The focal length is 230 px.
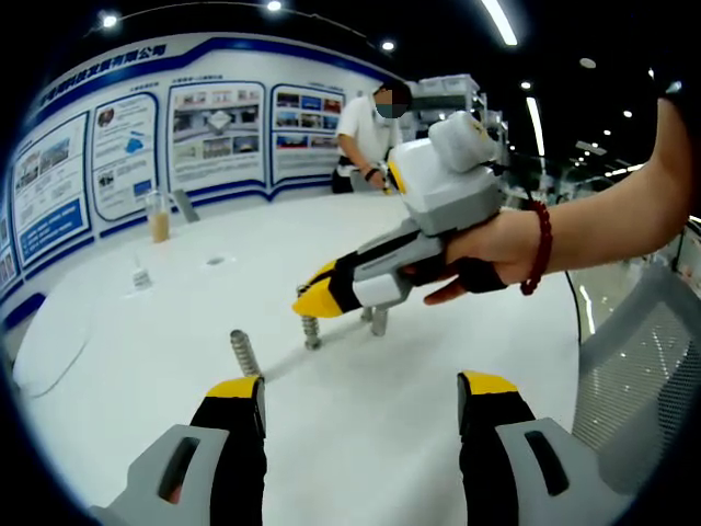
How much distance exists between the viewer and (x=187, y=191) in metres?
1.553

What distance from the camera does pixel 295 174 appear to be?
7.448 ft

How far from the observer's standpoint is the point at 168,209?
58.12 inches

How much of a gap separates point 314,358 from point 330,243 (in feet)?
1.106

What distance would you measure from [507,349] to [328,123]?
9.044ft

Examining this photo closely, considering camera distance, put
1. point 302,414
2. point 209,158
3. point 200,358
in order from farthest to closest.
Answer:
1. point 209,158
2. point 200,358
3. point 302,414

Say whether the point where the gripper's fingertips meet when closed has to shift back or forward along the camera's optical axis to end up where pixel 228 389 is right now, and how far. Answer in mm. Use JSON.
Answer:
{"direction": "back", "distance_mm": 35}

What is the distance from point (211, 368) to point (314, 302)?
134 mm

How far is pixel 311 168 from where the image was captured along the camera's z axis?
2.381 m

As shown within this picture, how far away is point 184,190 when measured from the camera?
1527mm

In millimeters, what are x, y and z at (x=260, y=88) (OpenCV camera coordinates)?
(-923, -1732, 1588)

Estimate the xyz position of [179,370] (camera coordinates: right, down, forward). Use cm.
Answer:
(-18.3, 10.6, 17.1)

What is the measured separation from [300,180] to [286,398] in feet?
8.150

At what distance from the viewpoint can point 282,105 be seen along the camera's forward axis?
183.4 centimetres

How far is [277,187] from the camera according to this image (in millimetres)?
2194

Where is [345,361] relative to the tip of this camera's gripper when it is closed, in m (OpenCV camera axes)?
(-0.014, 0.030, 0.095)

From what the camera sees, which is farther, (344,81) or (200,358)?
(344,81)

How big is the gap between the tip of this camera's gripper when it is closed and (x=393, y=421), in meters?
0.073

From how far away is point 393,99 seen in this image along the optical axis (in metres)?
1.125

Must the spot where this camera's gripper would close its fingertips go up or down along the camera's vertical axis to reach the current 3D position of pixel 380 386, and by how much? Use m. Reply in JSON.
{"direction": "down", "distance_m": 0.043}

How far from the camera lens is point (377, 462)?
0.117 metres

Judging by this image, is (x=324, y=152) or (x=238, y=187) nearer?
(x=238, y=187)

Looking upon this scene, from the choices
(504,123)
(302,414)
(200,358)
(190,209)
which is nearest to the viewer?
(302,414)

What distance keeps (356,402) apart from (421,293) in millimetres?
197

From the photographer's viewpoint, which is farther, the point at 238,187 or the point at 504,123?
the point at 504,123

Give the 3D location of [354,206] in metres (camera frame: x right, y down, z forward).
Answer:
(-0.008, -0.262, 0.957)

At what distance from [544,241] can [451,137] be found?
9.4 cm
